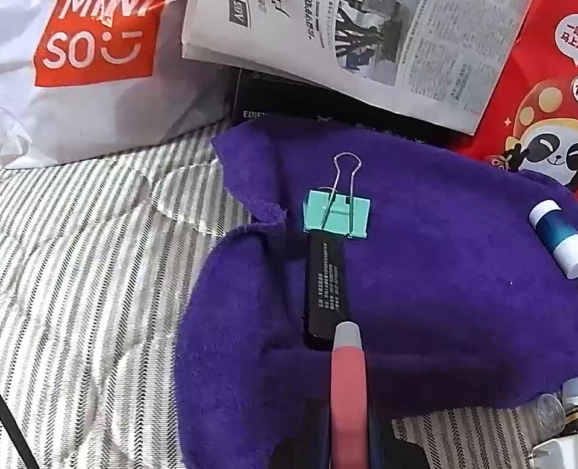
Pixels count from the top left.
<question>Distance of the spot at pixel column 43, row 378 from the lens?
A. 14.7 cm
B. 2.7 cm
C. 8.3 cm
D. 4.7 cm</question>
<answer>A</answer>
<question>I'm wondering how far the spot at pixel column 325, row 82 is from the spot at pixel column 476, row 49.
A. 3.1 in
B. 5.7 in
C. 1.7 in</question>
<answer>B</answer>
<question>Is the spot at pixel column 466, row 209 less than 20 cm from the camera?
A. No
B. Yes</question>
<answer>A</answer>
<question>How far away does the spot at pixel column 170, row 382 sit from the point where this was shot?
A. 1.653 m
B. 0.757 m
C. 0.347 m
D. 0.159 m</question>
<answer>D</answer>
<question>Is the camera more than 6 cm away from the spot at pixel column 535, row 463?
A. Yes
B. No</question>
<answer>A</answer>
